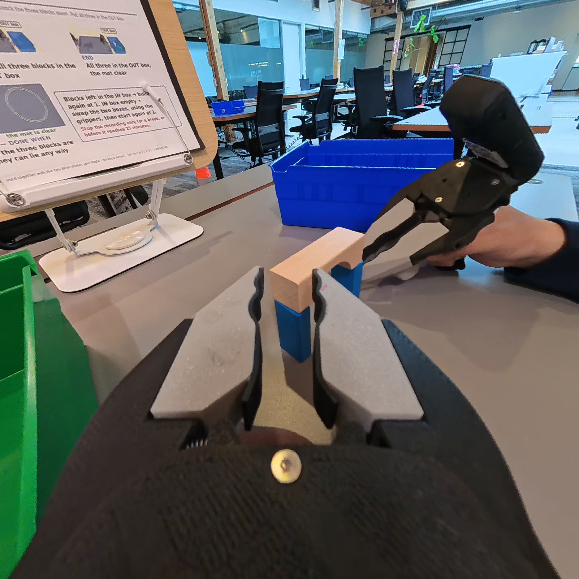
Is the distance from the camera to the spot at pixel (110,57) smaller than the distance from the camera to the spot at pixel (268,116)? Yes or no?

Yes.

How far would I have to move to get from the spot at pixel (372,377) to the spot at pixel (572,131) in a straight line, in inches?

Approximately 245.6 inches.

depth of the spot at pixel (572,131)
Use inches.

Approximately 151.3 inches.

Depth of the spot at pixel (482,147) from the viewer, in inches?

Approximately 7.9 inches.

